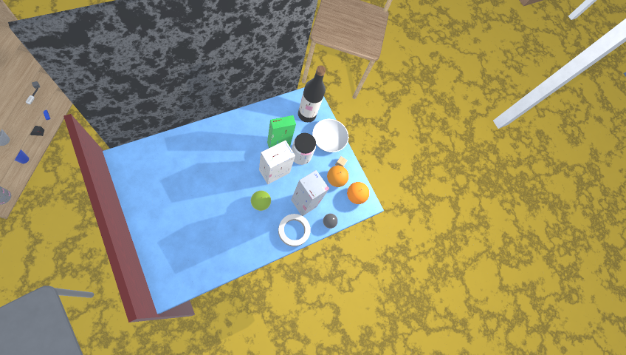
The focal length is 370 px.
i need the depth for the box @ (281,130)
[m] Return JSON. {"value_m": 1.28}
Which one's nearer, the bowl @ (331,135) or the spot at (230,302)? Return JSON. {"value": "bowl @ (331,135)"}
So how far away from us is the spot at (440,265) in this picture in m? Return JSON. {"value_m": 2.34}
Distance of the spot at (284,171) from the lens in m? Return JSON. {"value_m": 1.33}
Work out which of the spot at (480,347) and the spot at (301,115) is closer to the camera. Return JSON. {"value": "spot at (301,115)"}
Please report the distance between the lens and the spot at (303,143). [m] Return JSON. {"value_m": 1.32}
How far off is the box @ (281,130) from the spot at (303,143) in m? Return JSON. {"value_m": 0.10}
Where along the depth axis is the spot at (295,146), counting from the camera in m? Return JSON. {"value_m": 1.31}
